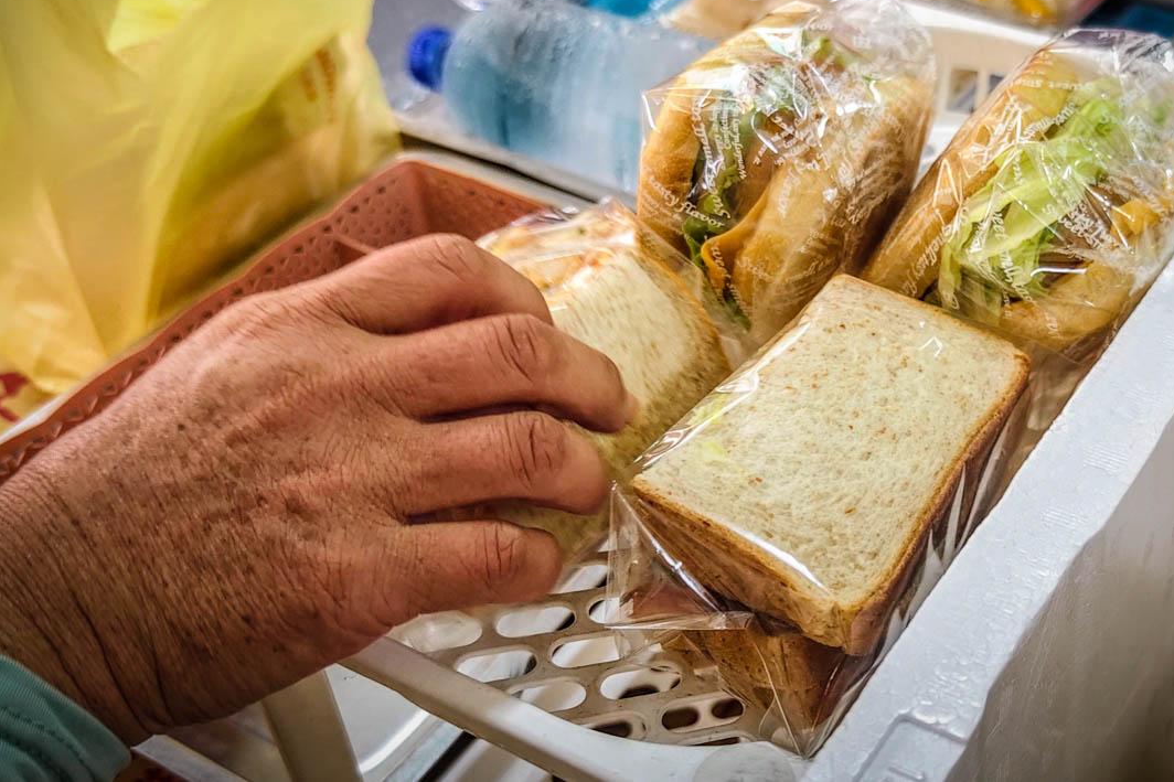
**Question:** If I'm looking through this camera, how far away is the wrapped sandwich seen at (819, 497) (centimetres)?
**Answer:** 42.3

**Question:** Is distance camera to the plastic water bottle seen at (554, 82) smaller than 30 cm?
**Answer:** Nope

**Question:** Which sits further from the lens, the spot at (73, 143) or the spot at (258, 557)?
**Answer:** spot at (73, 143)

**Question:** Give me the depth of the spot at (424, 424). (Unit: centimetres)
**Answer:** 42.6

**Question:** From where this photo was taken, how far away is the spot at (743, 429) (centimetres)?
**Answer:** 43.6

